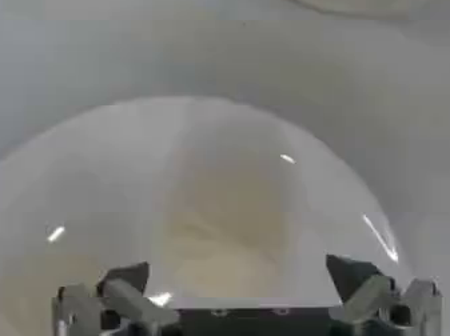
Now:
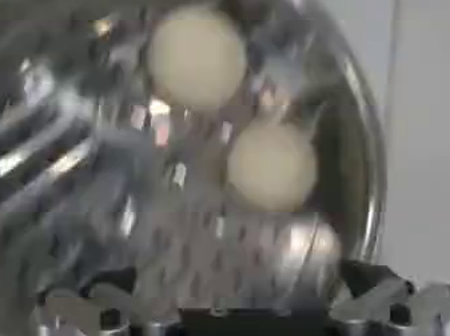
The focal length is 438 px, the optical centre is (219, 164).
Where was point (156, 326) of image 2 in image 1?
on the gripper
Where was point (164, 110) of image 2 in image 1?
out of view
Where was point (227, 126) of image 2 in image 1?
out of view
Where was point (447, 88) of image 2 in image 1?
out of view
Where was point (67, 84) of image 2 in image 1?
out of view
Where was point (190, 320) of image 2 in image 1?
on the gripper
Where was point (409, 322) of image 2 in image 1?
on the gripper
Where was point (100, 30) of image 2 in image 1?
out of view
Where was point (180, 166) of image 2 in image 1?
out of view
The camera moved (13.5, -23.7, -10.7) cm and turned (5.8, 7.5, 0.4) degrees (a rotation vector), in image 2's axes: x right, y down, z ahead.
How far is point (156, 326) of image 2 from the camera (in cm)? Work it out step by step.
Match in image 1: it moves with the camera, so can't triangulate
Estimated depth ≈ 12.7 cm
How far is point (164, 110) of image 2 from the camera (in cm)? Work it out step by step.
Match in image 1: out of view, so can't triangulate
Estimated depth ≈ 33.6 cm
